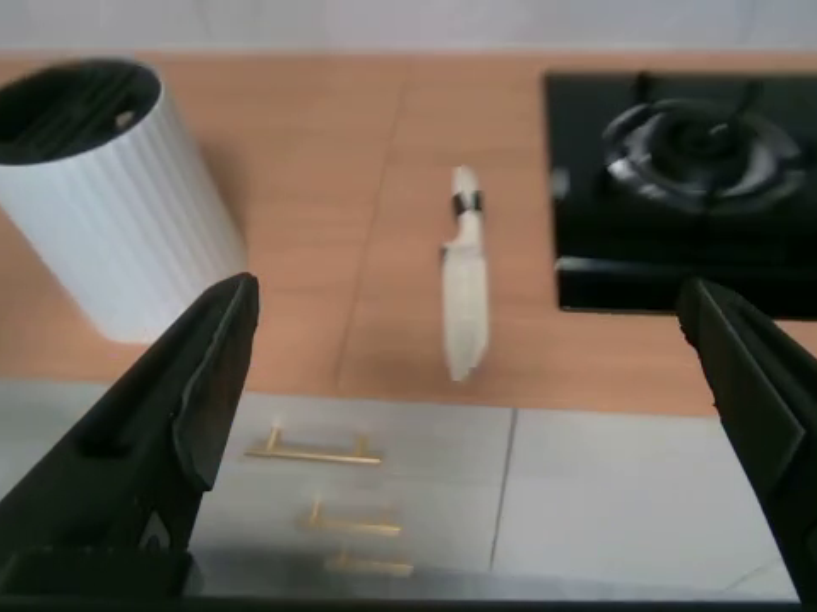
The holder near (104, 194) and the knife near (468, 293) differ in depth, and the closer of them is the holder.
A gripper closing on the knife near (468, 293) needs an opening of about 4.2 centimeters.
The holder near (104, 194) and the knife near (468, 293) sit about 29.0 centimeters from each other.
